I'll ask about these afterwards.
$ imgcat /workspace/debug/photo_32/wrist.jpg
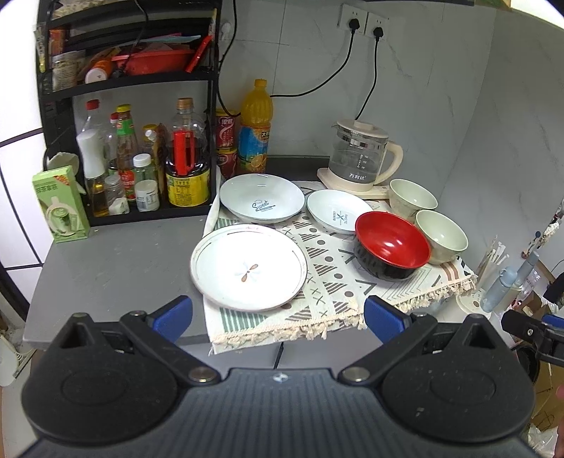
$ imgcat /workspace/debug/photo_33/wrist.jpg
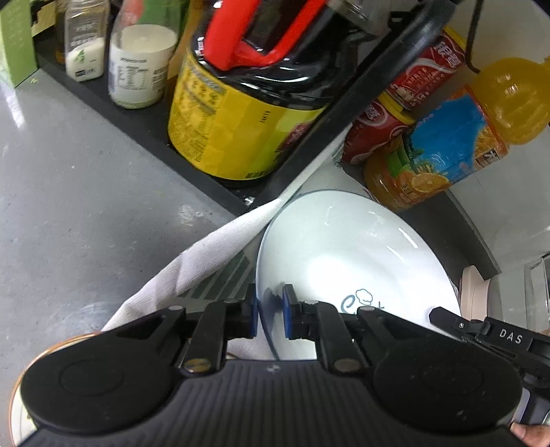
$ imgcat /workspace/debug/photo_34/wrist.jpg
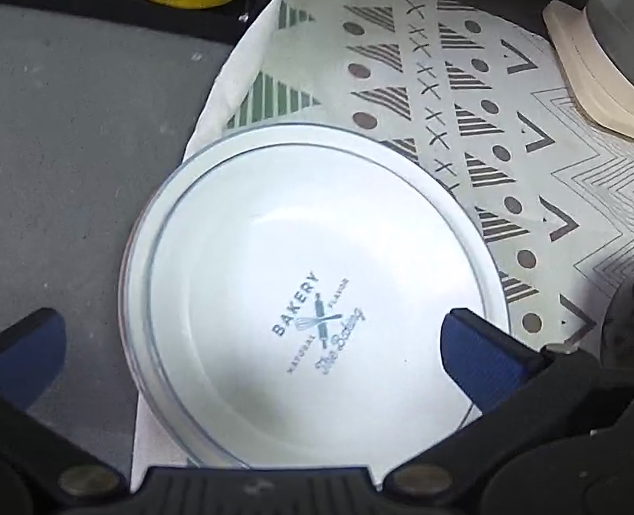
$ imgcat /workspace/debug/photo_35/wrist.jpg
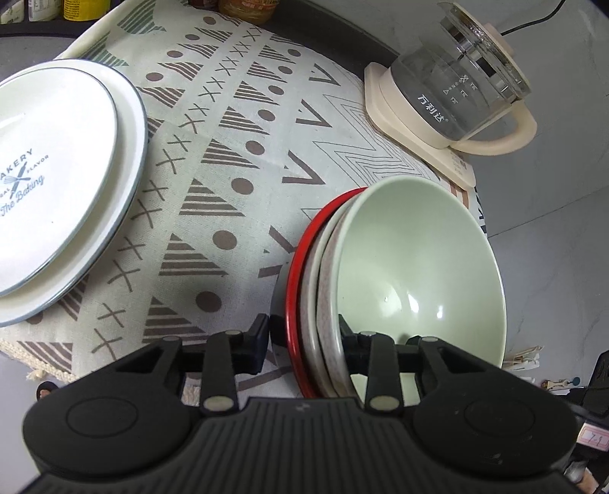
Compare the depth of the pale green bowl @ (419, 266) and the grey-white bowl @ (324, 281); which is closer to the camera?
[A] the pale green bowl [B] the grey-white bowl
B
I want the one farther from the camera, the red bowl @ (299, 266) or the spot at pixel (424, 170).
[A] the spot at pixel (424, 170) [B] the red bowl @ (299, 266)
A
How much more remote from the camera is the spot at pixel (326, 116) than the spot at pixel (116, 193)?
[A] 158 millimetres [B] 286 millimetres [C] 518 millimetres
A
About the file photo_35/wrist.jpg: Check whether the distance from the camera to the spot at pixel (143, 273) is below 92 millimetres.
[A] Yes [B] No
B
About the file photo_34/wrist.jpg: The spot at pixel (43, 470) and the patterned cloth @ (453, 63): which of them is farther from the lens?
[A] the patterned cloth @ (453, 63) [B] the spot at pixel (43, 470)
A
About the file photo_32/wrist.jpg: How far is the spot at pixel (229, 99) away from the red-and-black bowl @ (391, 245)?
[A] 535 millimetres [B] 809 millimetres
A
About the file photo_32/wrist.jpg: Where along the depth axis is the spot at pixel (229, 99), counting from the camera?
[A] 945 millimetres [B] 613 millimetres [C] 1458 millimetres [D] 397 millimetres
B
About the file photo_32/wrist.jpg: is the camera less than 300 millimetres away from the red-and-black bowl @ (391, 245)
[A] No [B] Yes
A
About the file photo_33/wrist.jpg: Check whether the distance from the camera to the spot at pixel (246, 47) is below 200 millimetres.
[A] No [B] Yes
B
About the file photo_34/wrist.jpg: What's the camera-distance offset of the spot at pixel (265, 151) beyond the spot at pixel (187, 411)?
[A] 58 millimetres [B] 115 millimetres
A
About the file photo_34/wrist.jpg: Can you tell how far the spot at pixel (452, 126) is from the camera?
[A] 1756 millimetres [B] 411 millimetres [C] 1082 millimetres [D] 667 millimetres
B
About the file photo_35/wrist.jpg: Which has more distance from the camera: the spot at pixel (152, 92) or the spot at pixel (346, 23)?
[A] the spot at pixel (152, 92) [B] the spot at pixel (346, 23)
B
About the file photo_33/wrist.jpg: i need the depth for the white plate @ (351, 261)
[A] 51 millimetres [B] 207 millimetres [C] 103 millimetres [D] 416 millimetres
B
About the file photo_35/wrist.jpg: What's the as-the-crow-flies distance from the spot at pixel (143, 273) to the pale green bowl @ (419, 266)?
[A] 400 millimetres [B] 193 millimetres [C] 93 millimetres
B
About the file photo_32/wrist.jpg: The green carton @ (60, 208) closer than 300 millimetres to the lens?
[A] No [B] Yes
A
